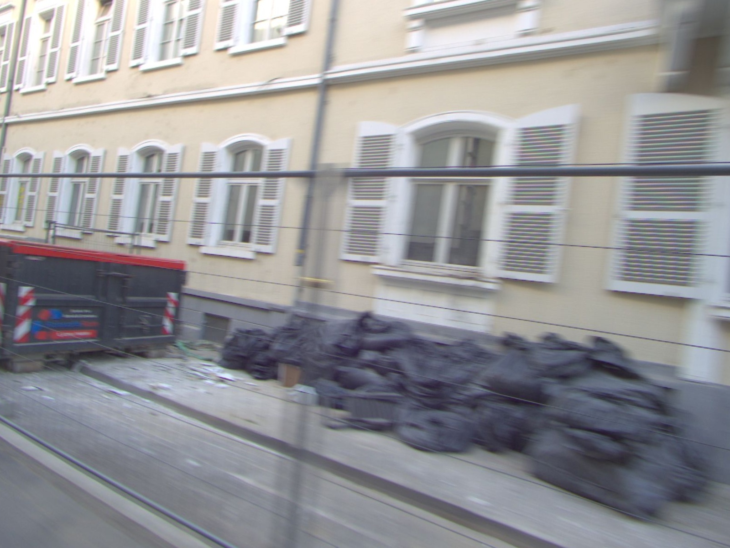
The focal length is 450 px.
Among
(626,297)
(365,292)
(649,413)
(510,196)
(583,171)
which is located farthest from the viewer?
(365,292)

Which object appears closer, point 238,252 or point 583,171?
point 583,171

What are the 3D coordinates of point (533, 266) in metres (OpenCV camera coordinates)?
(2.15, -0.09, 5.84)

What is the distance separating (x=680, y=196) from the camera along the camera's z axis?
17.1 feet

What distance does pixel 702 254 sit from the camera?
5048 millimetres

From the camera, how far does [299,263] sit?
7.59 meters

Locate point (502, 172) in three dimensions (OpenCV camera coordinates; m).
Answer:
(0.46, -0.32, 1.52)

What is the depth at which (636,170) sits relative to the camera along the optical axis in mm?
1375

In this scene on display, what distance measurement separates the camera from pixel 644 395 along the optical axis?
4600 mm

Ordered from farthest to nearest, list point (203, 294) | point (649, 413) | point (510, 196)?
point (203, 294), point (510, 196), point (649, 413)

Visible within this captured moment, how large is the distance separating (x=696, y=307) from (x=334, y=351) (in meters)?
4.26

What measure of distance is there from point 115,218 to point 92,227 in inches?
33.4

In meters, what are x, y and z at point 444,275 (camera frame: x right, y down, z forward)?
(1.15, 0.03, 6.63)

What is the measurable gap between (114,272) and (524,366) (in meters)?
5.47

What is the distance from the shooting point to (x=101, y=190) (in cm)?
1079

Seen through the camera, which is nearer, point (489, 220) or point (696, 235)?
point (696, 235)

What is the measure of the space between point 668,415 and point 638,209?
2.25 meters

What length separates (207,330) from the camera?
876 centimetres

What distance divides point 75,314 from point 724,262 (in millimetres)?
7768

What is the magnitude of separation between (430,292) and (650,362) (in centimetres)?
278

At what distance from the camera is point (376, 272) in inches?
269

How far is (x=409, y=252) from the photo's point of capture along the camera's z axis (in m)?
6.99
